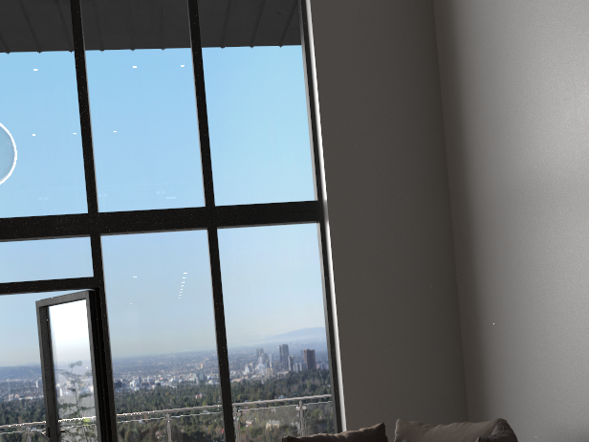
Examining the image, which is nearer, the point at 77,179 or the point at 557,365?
the point at 557,365

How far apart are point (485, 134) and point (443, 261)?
1095mm

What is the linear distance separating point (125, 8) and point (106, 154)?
111 cm

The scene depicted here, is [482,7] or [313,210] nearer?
[482,7]

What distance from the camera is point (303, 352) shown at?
6.39 metres

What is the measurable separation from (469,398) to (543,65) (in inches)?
100

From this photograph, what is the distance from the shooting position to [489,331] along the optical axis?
5789mm

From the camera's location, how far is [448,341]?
6.31 metres

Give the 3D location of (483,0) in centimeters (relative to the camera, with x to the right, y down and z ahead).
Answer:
(124, -142, 574)

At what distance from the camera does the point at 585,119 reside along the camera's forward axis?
14.6 feet

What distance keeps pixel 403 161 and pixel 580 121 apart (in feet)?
6.87

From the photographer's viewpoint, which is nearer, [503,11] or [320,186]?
[503,11]

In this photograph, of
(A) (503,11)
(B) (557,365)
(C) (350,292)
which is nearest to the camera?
(B) (557,365)

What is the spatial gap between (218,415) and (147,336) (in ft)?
2.63

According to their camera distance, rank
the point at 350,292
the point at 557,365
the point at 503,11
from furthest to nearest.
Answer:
the point at 350,292 → the point at 503,11 → the point at 557,365

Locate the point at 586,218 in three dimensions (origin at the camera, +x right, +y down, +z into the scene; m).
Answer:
(1.54, -0.01, 4.44)

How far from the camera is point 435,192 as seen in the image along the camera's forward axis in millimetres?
6474

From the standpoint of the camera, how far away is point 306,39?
6.68 metres

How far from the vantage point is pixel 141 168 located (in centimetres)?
643

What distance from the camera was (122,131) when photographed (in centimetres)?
645

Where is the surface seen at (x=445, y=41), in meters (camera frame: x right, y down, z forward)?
(1.12, -1.31, 6.48)

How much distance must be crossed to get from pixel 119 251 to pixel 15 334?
1795 centimetres

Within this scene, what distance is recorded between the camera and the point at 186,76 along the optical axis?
21.6ft
